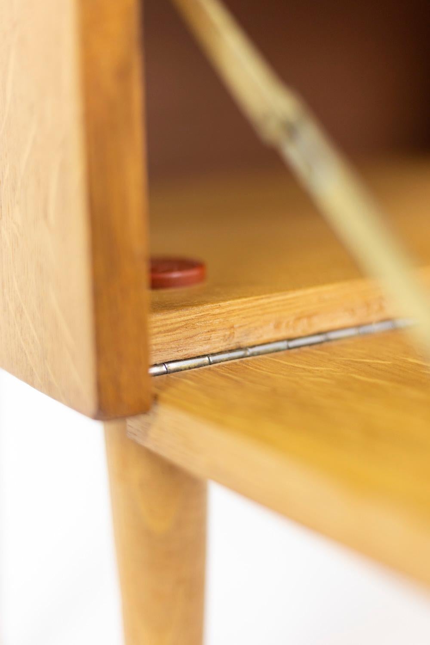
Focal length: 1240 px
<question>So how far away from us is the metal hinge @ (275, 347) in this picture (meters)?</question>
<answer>0.496m.</answer>
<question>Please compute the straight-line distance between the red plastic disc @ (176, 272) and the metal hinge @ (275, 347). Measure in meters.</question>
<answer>~0.077m</answer>
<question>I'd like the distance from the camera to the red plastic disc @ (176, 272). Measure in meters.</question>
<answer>Close to 0.553m.</answer>
